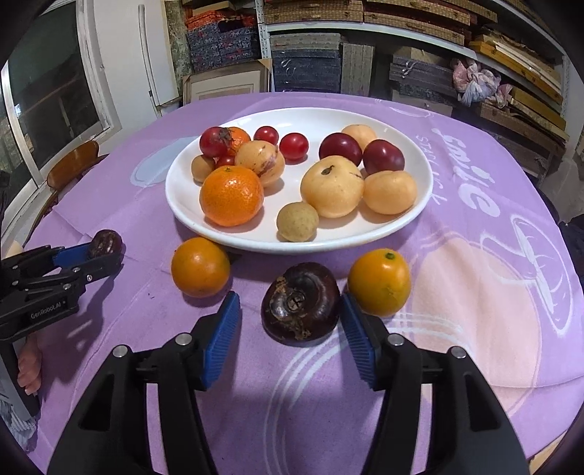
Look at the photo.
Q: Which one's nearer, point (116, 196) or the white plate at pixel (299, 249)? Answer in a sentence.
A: Of point (116, 196) and the white plate at pixel (299, 249), the lower depth value goes to the white plate at pixel (299, 249).
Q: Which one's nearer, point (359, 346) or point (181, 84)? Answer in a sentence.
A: Of point (359, 346) and point (181, 84), the lower depth value goes to point (359, 346).
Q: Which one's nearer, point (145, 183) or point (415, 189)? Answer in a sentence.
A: Of point (145, 183) and point (415, 189), the lower depth value goes to point (415, 189).
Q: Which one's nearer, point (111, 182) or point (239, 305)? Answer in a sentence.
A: Of point (111, 182) and point (239, 305), the lower depth value goes to point (239, 305).
